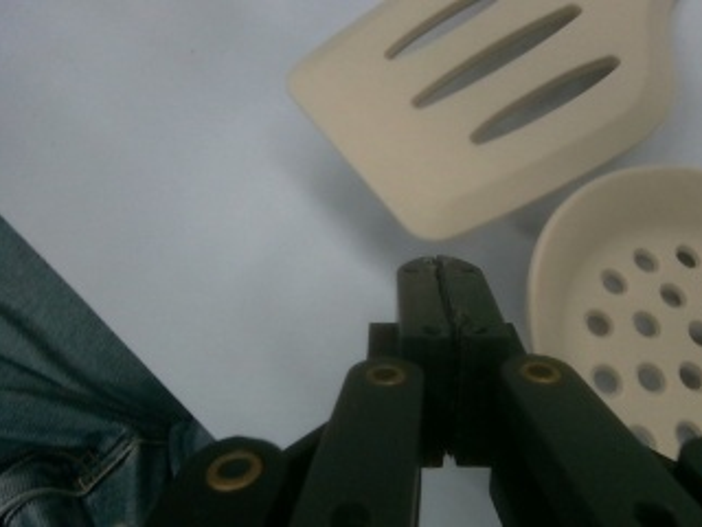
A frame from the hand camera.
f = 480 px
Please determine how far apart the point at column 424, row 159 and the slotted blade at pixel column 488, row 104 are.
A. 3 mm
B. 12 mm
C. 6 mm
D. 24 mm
D. 24 mm
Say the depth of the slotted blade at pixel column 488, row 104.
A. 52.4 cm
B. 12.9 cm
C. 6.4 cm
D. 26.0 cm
B. 12.9 cm
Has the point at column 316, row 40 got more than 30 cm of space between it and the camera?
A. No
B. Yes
A. No
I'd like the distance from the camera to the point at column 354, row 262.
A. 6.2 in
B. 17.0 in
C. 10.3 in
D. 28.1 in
A. 6.2 in
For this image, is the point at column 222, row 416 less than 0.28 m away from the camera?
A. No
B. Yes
B. Yes
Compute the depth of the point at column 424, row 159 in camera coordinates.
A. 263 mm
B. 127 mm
B. 127 mm
